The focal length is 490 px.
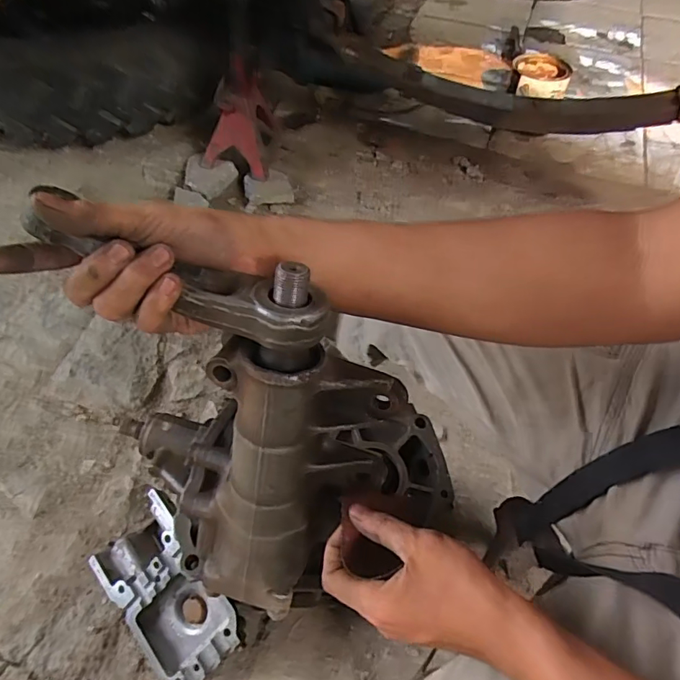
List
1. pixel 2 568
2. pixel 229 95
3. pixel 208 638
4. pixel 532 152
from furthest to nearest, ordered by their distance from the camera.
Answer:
pixel 532 152, pixel 229 95, pixel 2 568, pixel 208 638

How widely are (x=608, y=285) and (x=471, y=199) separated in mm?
954

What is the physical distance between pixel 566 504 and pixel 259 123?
1094 millimetres

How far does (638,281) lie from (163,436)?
379 mm

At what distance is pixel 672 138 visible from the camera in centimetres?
135.0

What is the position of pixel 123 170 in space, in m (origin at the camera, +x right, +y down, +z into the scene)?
(-0.518, -0.405, 1.176)

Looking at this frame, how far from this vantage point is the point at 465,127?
1310 mm

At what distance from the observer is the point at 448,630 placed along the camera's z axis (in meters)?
0.283

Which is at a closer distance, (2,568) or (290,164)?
(2,568)

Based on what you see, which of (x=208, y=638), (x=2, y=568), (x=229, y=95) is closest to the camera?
(x=208, y=638)

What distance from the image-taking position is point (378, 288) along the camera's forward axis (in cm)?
30.0

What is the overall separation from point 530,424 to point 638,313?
0.185 metres

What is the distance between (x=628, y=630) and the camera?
0.305 m

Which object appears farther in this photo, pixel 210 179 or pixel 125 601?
pixel 210 179

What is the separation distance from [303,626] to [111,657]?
0.792ft

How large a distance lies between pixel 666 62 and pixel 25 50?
6.354 feet

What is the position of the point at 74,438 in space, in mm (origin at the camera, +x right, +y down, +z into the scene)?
(-430, 161, 798)

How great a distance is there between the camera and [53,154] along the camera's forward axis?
120.0 centimetres

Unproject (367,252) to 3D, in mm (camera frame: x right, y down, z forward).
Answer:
(17, -53, 301)

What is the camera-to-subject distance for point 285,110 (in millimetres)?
1324

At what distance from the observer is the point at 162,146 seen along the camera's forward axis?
1.235 meters

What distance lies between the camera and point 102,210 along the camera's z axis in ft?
0.850
